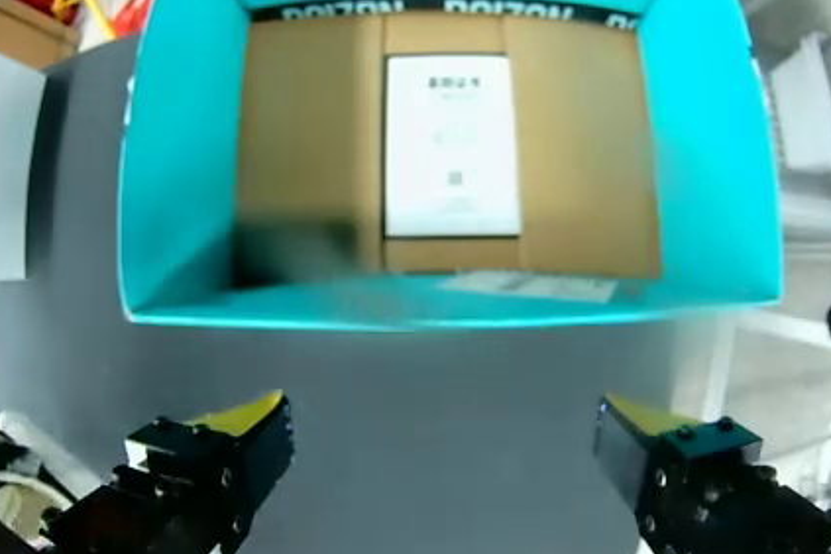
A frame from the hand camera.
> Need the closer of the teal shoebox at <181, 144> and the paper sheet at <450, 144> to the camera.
The teal shoebox, it seems.
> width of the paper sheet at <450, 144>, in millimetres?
Just about 111mm.
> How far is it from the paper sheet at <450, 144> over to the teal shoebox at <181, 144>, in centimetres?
The distance is about 21.8cm.
